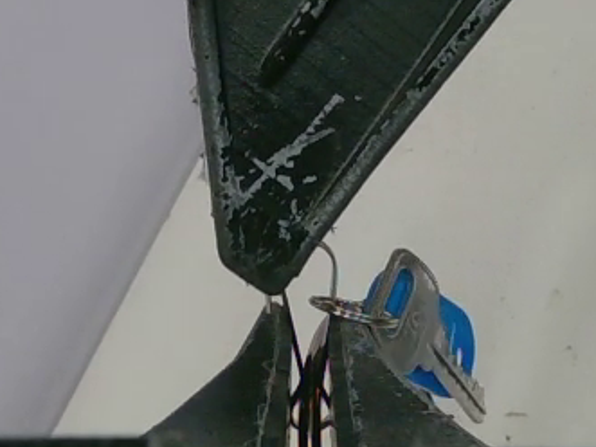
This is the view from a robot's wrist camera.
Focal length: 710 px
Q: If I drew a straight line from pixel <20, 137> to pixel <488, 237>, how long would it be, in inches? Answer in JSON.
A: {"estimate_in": 18.4}
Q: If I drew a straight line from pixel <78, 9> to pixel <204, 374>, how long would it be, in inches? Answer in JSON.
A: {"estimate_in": 15.6}
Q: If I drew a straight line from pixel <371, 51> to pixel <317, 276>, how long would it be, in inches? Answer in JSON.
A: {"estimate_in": 20.3}
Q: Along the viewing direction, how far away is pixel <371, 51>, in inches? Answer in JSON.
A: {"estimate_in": 4.7}
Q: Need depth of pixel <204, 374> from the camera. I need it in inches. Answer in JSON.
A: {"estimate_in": 25.9}
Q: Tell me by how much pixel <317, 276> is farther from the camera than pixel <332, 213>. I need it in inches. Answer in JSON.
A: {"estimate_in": 19.9}
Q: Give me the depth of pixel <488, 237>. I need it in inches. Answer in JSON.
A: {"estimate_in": 21.4}
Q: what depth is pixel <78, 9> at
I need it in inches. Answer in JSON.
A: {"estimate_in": 29.1}
